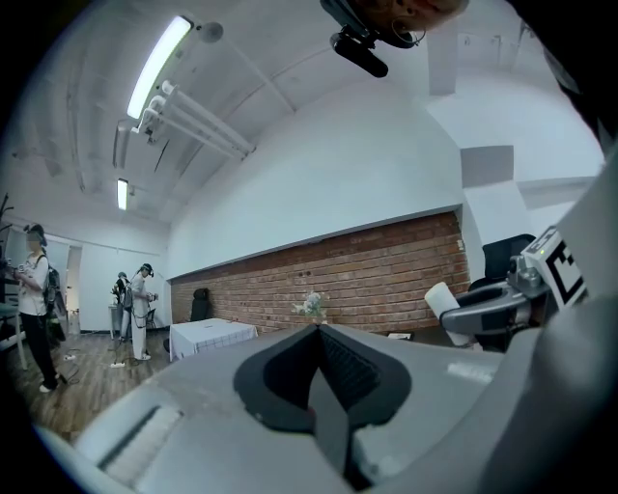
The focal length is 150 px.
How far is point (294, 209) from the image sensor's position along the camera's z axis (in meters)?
1.065

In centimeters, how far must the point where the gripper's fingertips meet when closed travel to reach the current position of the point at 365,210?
81.9

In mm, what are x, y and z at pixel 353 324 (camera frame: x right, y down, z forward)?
(270, 488, 868)

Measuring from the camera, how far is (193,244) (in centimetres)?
200.1

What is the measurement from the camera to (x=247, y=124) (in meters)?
1.454

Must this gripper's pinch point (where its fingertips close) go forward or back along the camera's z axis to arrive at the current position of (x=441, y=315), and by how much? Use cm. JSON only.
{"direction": "forward", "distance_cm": 2.4}

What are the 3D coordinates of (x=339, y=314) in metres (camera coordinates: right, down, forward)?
(0.182, 0.433, 0.925)

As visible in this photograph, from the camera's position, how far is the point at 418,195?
2.225 feet

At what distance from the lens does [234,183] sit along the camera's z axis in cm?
161.1

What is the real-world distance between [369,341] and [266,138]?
6.794 ft

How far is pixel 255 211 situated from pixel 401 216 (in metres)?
1.187

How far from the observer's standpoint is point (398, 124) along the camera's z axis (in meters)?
0.759

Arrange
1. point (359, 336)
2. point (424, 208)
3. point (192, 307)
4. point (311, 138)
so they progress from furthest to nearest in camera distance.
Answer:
point (192, 307) → point (311, 138) → point (424, 208) → point (359, 336)

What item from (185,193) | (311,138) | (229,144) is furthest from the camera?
(185,193)

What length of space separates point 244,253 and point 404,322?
135.1 centimetres

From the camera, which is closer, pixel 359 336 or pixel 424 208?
pixel 359 336

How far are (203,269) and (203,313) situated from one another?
24.22 inches

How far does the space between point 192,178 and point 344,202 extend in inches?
114.93

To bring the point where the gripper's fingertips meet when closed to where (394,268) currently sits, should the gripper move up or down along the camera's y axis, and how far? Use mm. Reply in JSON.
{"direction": "down", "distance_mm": 61}

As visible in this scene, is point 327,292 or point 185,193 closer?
point 327,292

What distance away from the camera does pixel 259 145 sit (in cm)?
151.0

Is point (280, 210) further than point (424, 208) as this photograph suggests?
Yes

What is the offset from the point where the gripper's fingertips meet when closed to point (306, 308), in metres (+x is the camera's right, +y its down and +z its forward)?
(-0.040, 0.279, 0.683)

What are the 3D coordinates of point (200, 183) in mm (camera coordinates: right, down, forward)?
(-2175, -1289, 2281)

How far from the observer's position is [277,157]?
1.280 metres

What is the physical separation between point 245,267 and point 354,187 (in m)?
1.266

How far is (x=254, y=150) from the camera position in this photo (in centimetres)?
154.1
